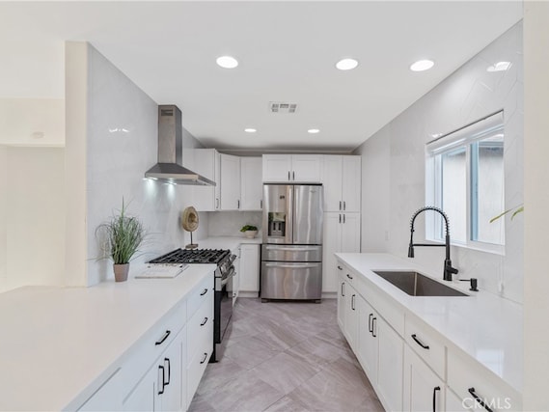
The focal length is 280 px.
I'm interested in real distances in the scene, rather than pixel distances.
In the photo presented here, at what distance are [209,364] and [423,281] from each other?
196 centimetres

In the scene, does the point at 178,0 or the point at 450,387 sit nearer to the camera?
the point at 450,387

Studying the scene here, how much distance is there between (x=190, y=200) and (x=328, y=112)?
220 cm

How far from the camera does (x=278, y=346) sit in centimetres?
278

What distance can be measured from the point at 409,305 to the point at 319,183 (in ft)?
9.48

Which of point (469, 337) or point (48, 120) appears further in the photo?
point (48, 120)

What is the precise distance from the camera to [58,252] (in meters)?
2.98

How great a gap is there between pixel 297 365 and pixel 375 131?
285cm

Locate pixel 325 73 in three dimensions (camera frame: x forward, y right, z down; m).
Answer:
(2.02, 0.38, -0.97)

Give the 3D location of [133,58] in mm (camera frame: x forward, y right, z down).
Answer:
(1871, -933, -981)

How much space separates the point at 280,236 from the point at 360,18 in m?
3.08

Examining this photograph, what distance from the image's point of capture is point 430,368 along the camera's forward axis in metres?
1.20

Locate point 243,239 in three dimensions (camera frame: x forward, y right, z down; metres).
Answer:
(4.56, -0.50, 0.56)

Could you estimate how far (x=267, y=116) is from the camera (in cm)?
302

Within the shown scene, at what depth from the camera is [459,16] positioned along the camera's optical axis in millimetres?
1366

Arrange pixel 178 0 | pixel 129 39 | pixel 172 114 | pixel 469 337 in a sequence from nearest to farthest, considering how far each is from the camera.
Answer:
pixel 469 337 < pixel 178 0 < pixel 129 39 < pixel 172 114

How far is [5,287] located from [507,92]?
4452 millimetres

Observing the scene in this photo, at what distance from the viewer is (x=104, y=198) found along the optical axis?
188cm

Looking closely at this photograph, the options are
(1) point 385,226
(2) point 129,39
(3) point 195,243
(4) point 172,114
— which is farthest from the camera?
(3) point 195,243

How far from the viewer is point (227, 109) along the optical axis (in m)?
2.83

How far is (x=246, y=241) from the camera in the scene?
434cm

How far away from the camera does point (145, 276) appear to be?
198cm
